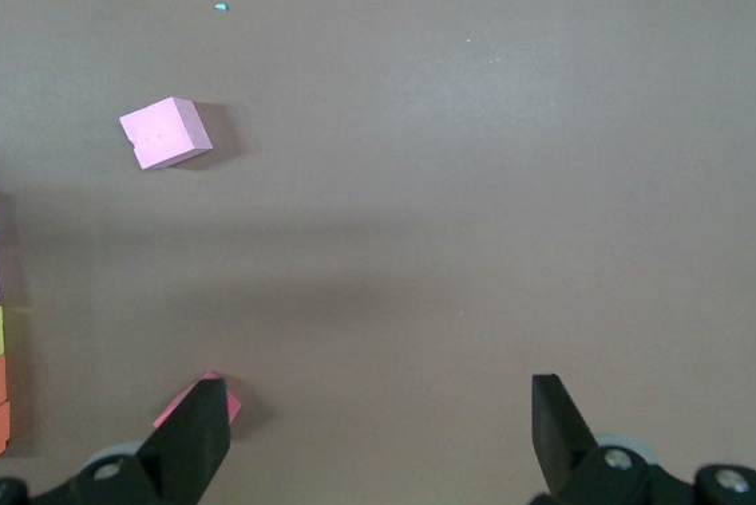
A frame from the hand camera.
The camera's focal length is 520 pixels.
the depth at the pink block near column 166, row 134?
54.9 centimetres
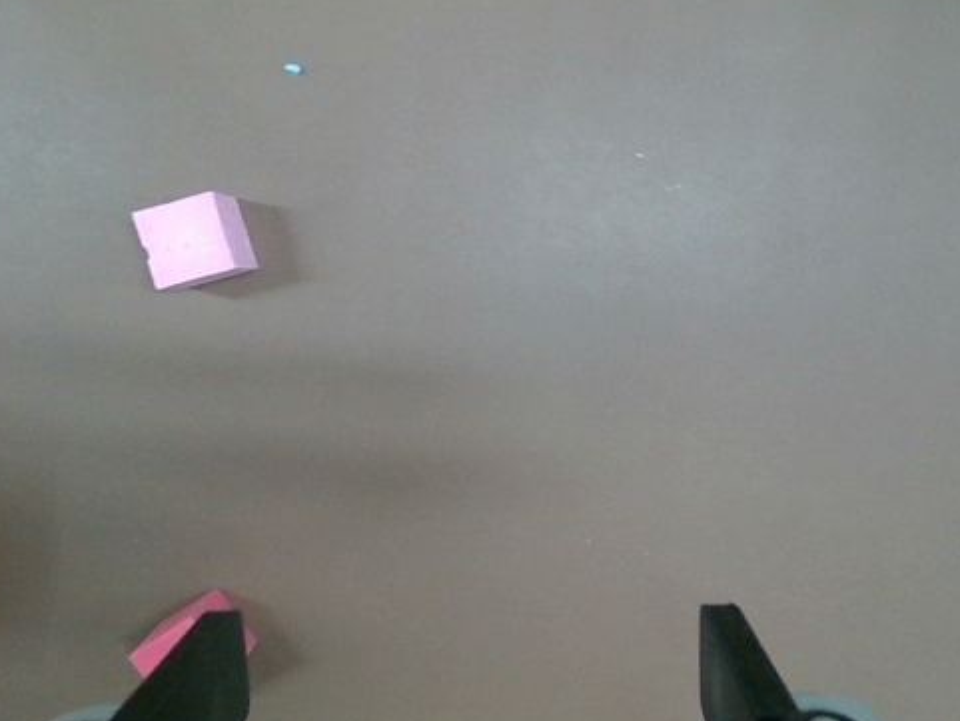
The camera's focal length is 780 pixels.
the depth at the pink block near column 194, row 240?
57.0 centimetres
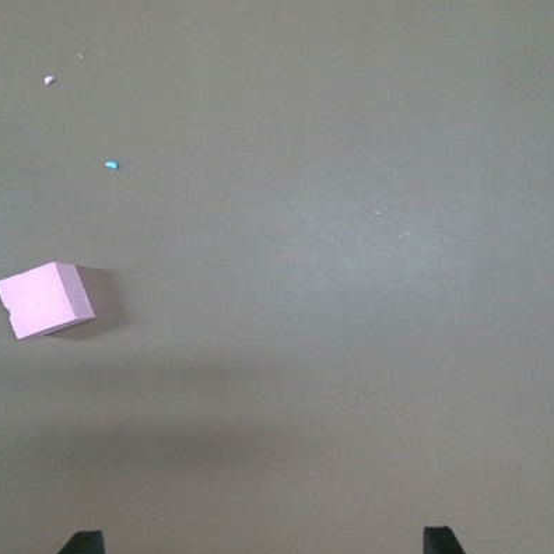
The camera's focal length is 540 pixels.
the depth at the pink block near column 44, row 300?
52.5 centimetres
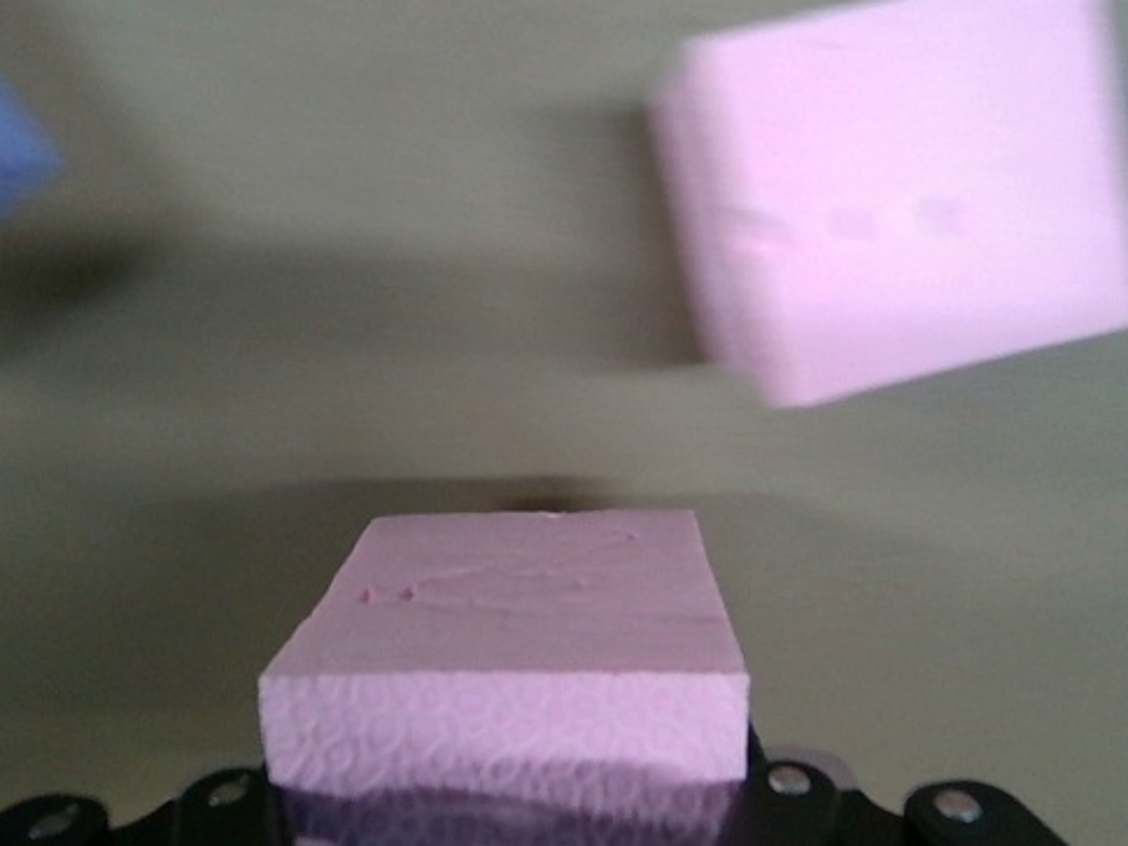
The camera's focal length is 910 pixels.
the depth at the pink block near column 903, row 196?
13.9 centimetres
